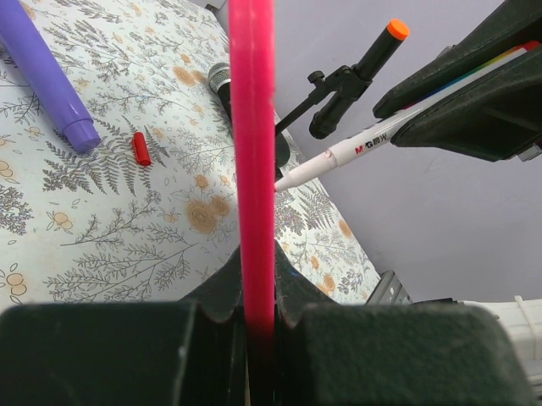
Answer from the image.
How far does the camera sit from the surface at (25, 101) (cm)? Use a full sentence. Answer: The surface at (25, 101) has a depth from the camera of 30.5 centimetres.
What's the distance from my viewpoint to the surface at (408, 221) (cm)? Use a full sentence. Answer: From where the picture was taken, the surface at (408, 221) is about 67.2 centimetres away.
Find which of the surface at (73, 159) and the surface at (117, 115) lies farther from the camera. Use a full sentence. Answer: For the surface at (73, 159) versus the surface at (117, 115), the deeper object is the surface at (117, 115).
